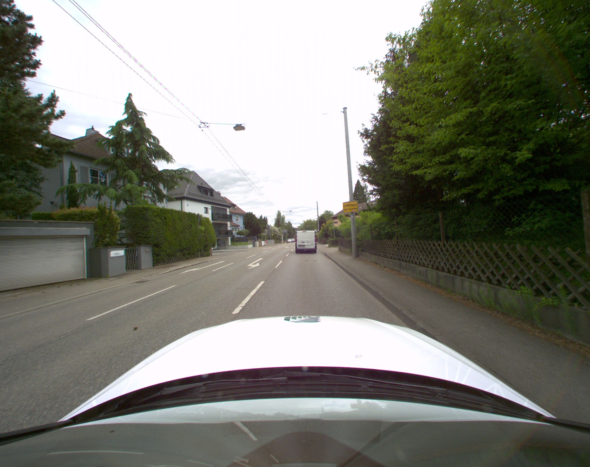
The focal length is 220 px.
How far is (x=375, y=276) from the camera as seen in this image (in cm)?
696

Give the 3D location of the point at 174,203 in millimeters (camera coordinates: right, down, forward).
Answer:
(-17216, -3906, 30409)

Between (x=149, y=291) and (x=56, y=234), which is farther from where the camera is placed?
(x=56, y=234)

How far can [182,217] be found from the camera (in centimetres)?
1612

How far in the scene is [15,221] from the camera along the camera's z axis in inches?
330

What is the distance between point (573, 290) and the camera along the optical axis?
2587 mm

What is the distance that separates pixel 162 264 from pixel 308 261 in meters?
9.37

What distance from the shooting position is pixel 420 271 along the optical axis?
5931 millimetres

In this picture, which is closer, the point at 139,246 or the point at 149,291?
the point at 149,291

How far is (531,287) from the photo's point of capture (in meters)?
3.04

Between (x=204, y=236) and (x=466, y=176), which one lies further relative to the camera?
(x=204, y=236)

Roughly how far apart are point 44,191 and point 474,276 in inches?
957

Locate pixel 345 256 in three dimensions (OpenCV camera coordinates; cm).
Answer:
(274, 141, 1313)

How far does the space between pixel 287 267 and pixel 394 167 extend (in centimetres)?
651

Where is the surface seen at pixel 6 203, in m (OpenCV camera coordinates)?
(-9.50, -0.91, 7.16)

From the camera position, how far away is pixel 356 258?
1189cm

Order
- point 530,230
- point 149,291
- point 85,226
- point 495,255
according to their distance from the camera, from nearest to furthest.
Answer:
point 495,255
point 530,230
point 149,291
point 85,226

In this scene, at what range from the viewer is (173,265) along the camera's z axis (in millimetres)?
14008

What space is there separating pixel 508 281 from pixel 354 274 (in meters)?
4.41

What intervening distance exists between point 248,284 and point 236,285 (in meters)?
0.38

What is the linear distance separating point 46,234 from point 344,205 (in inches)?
528

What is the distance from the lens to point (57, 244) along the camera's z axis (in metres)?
9.36

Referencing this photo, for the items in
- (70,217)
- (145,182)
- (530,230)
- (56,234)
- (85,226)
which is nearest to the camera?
(530,230)
